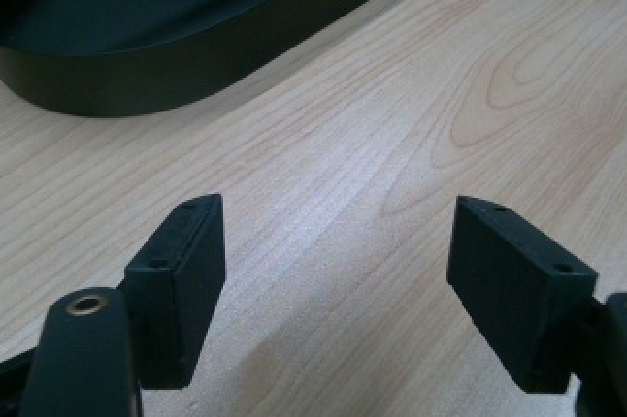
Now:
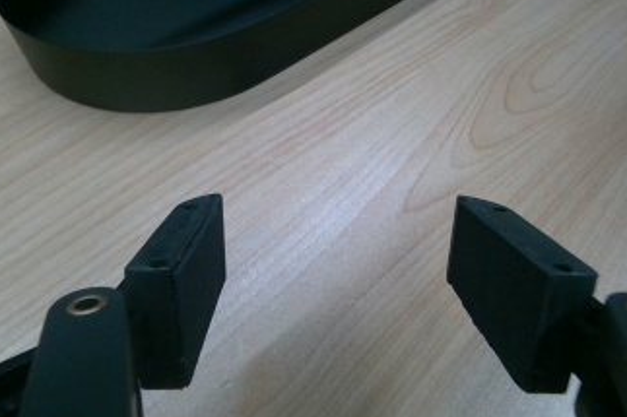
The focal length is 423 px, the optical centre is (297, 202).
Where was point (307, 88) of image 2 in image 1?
[283, 87]
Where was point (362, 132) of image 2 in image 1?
[338, 133]
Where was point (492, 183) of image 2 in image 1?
[473, 183]
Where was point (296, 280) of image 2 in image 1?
[267, 291]
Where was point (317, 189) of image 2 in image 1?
[291, 194]
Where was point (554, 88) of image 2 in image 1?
[538, 80]
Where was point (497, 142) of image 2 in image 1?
[479, 139]
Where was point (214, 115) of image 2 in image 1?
[186, 118]
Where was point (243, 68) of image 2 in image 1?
[214, 68]
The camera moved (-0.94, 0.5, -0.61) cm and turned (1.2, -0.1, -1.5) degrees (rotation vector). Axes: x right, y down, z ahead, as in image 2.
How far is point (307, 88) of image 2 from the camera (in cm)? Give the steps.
Same point in image 1: (283, 87)
Lens distortion: small
With the camera's turn undone = (283, 87) rotated by (-1.2, 0.1, 1.5) degrees = (287, 96)
Disparity in x = 287 - 307 = -20 px
Pixels from centre = 287 - 297 = -10 px
Depth = (focal length * move right - pixels from centre * move ahead) / disparity = (423 * (-0.94) - (-10) * (-0.61)) / (-20) = (-397.62 - 6.1) / (-20) = -403.72 / (-20) = 20.2 cm
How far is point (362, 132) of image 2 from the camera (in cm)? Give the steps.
Same point in image 1: (338, 133)
Lens distortion: small
With the camera's turn undone = (338, 133) rotated by (-1.2, 0.1, 1.5) degrees = (340, 143)
Disparity in x = 340 - 362 = -22 px
Pixels from centre = 340 - 297 = 43 px
Depth = (focal length * move right - pixels from centre * move ahead) / disparity = (423 * (-0.94) - 43 * (-0.61)) / (-22) = (-397.62 - (-26.23)) / (-22) = -371.39 / (-22) = 16.9 cm
